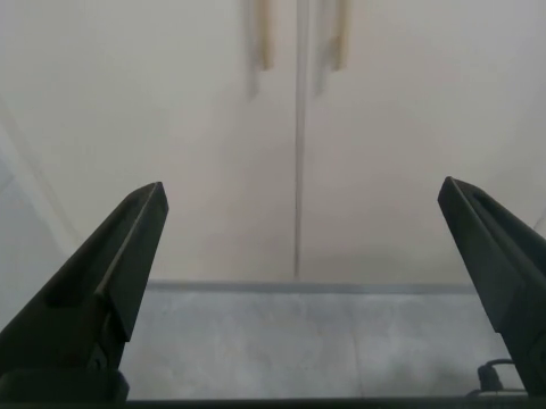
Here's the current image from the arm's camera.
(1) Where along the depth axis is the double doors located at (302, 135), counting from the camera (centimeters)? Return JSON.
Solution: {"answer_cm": 48.7}
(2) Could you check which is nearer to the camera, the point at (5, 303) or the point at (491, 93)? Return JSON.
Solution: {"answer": "point at (491, 93)"}
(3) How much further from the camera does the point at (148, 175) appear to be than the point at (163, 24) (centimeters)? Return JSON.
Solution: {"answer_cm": 14.5}
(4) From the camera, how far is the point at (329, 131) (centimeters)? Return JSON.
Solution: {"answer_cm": 48.1}
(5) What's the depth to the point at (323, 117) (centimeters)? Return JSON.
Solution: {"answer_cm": 46.8}
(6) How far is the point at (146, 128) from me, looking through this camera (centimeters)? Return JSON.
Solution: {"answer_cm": 48.6}
